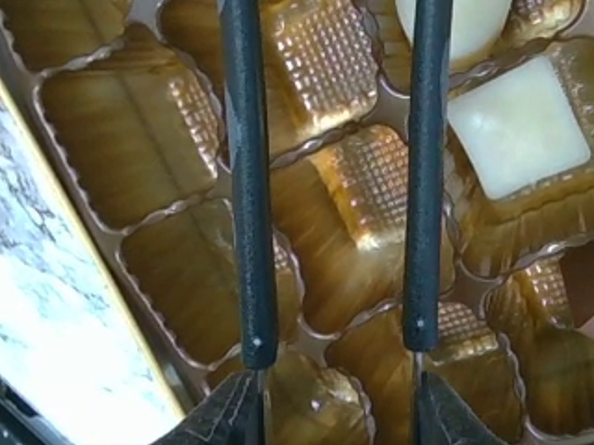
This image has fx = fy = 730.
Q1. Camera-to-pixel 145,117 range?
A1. approx. 8.5 inches

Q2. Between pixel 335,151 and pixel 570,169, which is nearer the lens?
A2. pixel 570,169

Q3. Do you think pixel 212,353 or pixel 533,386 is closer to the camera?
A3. pixel 533,386

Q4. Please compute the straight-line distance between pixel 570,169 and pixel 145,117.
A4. approx. 4.6 inches

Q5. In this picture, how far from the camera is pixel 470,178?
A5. approx. 6.9 inches

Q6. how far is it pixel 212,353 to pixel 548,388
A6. approx. 3.6 inches

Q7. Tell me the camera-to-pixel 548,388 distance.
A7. approx. 6.6 inches

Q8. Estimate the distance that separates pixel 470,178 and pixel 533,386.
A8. approx. 2.1 inches

